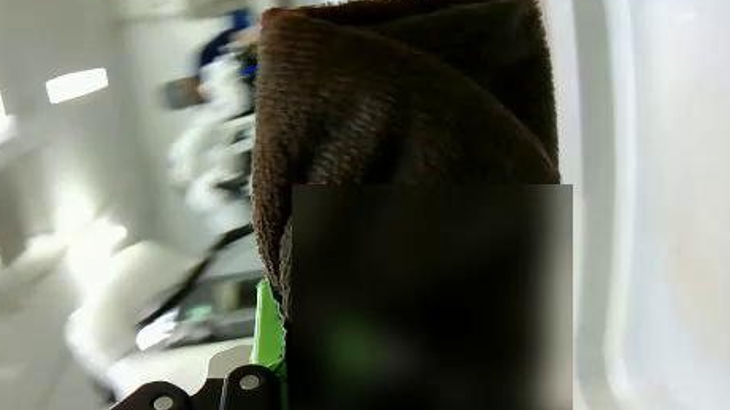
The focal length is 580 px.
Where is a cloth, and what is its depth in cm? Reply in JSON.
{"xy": [413, 113], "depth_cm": 12.1}
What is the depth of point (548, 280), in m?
0.10
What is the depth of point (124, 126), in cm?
533.0
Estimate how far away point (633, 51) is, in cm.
23.5
